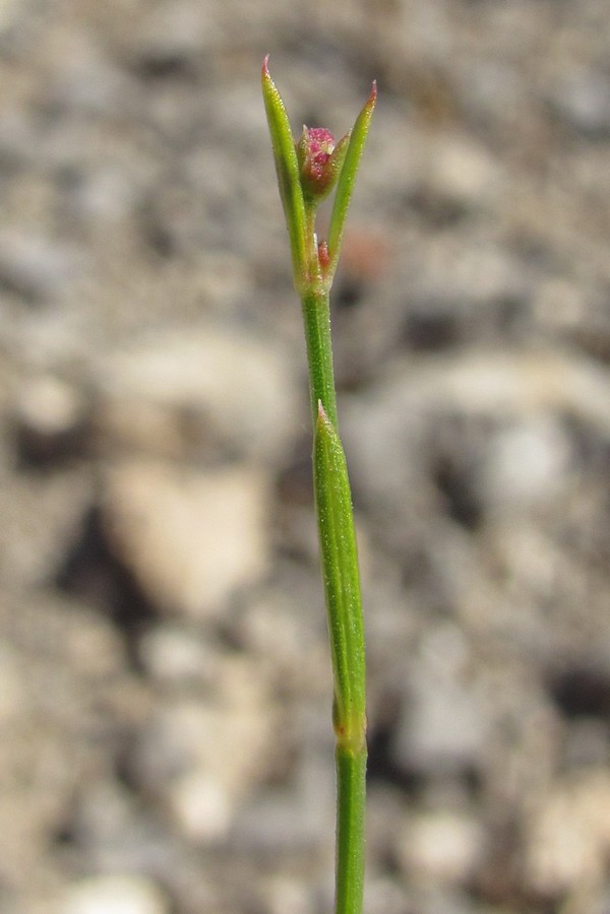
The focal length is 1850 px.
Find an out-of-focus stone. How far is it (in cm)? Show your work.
Pixel: (198, 396)
Edges: (101, 392), (298, 398)
Apparent size = √((298 - 101)² + (398 - 392)²) = 197 px
Actual size ≈ 2.1 cm
Distance = focal length · actual size / apparent size = 1850 · 2.1 / 197 = 19.7 cm
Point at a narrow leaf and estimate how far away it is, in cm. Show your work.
Pixel: (341, 581)
Edges: (319, 404), (356, 752)
Apparent size = √((356 - 319)² + (752 - 404)²) = 350 px
Actual size ≈ 1.6 cm
Distance = focal length · actual size / apparent size = 1850 · 1.6 / 350 = 8.5 cm
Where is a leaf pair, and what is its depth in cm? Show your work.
Pixel: (313, 183)
Edges: (266, 57), (325, 288)
Apparent size = √((325 - 266)² + (288 - 57)²) = 238 px
Actual size ≈ 1.0 cm
Distance = focal length · actual size / apparent size = 1850 · 1.0 / 238 = 7.8 cm
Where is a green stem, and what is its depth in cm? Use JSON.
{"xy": [319, 353], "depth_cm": 7.9}
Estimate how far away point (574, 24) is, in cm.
25.6
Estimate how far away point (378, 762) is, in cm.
16.0
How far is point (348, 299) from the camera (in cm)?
21.3
